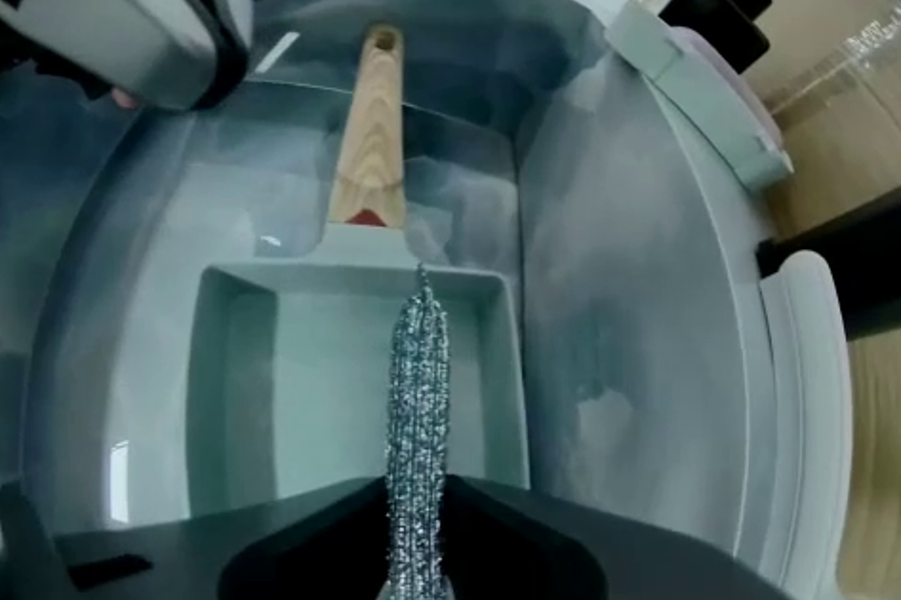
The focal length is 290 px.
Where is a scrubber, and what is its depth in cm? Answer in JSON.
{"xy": [418, 416], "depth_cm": 9.9}
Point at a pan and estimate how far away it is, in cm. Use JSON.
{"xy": [288, 374], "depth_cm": 14.5}
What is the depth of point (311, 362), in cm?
14.9
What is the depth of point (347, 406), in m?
0.151
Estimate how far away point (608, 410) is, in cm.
11.0
